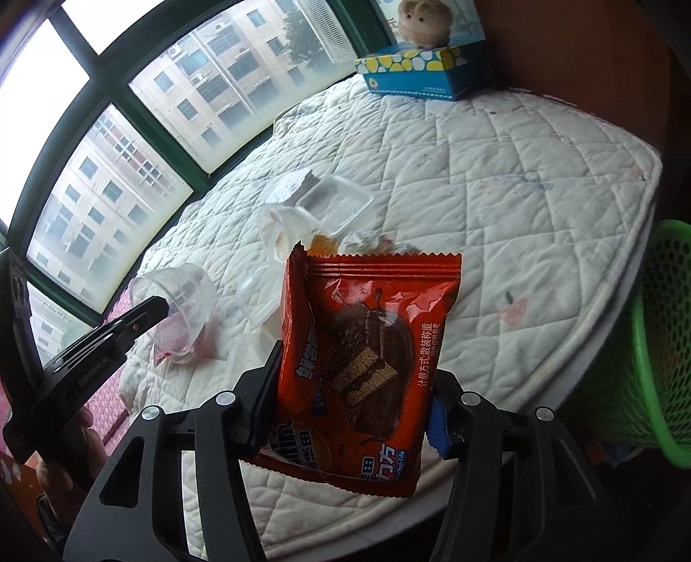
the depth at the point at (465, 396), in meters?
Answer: approximately 0.076 meters
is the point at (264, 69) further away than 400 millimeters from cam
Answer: yes
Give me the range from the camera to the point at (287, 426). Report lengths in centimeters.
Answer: approximately 8.1 centimeters
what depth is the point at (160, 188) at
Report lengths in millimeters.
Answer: approximately 560 millimeters
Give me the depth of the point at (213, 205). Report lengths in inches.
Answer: approximately 20.0 inches
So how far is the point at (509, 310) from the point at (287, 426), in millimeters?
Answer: approximately 151 millimeters
